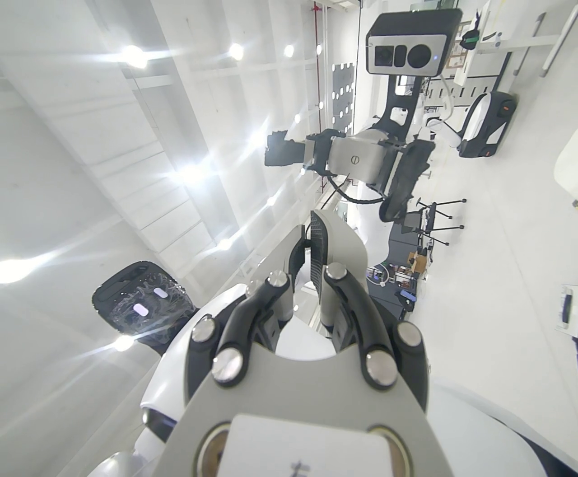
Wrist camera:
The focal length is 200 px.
Of the spot at (212, 42) and the spot at (177, 62), the one in front from the camera's view is the spot at (177, 62).
Comparing how far the spot at (296, 103) and the spot at (274, 31) are from the camera, the nearer is the spot at (274, 31).
Of the spot at (294, 259) and the spot at (319, 81), nearest the camera position is the spot at (294, 259).
The spot at (351, 61) sits 6.8 m from the camera.
